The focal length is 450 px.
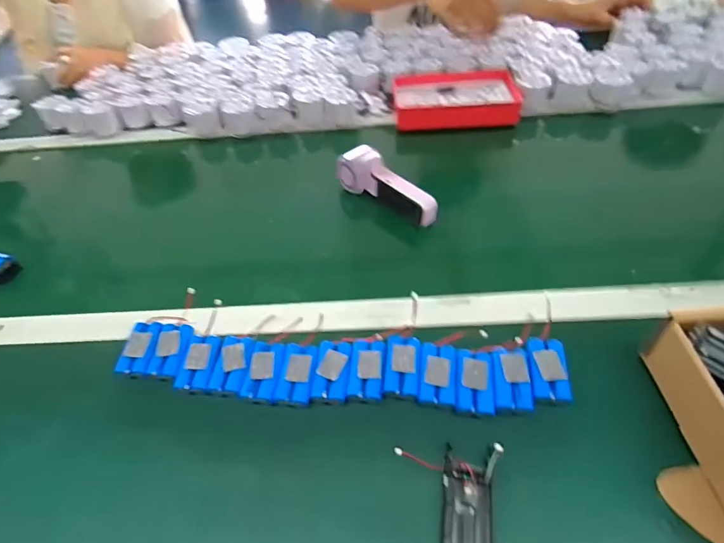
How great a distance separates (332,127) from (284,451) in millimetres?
572

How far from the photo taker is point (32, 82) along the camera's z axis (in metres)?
1.03

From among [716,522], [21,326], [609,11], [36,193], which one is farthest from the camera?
[36,193]

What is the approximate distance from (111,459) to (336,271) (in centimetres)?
66.6

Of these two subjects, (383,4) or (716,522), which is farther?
(383,4)

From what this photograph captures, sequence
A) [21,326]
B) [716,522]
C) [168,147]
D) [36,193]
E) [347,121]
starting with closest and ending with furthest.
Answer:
[716,522] → [21,326] → [347,121] → [168,147] → [36,193]

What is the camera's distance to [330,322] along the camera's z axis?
0.52 m

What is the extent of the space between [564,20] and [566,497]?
1.12m

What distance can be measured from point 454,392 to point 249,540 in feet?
0.77

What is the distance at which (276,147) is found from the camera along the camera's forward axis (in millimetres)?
892

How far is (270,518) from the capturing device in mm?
411

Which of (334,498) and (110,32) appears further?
(110,32)

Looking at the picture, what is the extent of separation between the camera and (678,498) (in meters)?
0.43

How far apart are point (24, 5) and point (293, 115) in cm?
85.2

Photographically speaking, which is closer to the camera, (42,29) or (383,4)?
(383,4)

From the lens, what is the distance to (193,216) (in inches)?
56.69

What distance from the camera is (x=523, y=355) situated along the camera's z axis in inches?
18.58

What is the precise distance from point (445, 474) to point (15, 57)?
4.919ft

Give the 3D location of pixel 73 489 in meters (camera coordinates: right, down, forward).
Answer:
(-0.282, 0.213, 0.426)

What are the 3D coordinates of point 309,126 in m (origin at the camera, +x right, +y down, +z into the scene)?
(-0.098, -0.270, 0.830)

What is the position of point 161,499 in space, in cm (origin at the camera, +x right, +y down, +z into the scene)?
(-19.5, 22.2, 42.7)

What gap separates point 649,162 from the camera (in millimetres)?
1051

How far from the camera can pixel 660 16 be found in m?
0.97
